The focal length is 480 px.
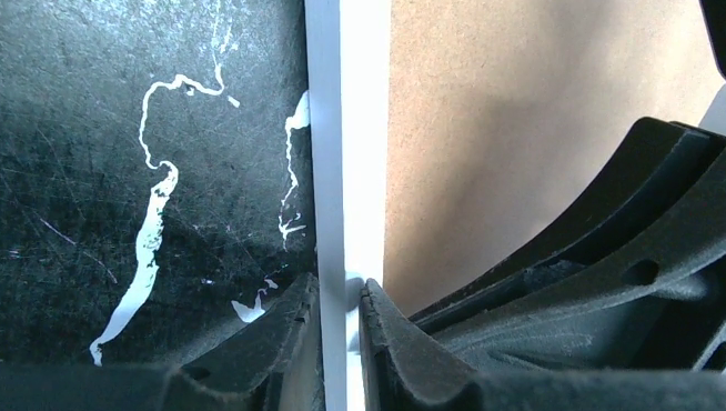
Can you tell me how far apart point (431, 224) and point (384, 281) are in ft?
0.088

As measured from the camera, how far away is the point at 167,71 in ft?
0.337

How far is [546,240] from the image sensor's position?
0.159m

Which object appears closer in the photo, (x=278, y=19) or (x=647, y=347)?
(x=278, y=19)

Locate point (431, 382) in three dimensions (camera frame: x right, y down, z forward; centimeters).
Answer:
(1.0, 2.6, 7.1)

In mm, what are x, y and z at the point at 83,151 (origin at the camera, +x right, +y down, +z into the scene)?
(-58, -11, 98)

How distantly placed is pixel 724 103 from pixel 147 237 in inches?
7.41

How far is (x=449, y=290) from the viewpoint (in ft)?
0.637

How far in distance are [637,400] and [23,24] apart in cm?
10.5

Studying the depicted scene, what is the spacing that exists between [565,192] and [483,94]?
0.089 metres

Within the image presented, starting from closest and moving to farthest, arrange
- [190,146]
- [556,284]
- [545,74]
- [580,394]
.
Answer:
1. [580,394]
2. [190,146]
3. [556,284]
4. [545,74]

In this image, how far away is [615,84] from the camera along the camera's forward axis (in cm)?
23.2

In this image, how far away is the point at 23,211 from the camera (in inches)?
3.69

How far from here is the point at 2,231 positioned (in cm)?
9.3

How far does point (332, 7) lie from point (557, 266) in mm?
101

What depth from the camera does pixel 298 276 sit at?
149mm

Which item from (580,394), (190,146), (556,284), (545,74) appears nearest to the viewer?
(580,394)

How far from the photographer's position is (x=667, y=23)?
0.244 meters

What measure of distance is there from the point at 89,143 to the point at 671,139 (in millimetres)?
160

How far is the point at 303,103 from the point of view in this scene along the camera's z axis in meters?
0.129

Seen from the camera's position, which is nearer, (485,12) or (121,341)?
(121,341)

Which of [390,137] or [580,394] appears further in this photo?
[390,137]

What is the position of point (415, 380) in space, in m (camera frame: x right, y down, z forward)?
(0.008, 0.026, 0.069)
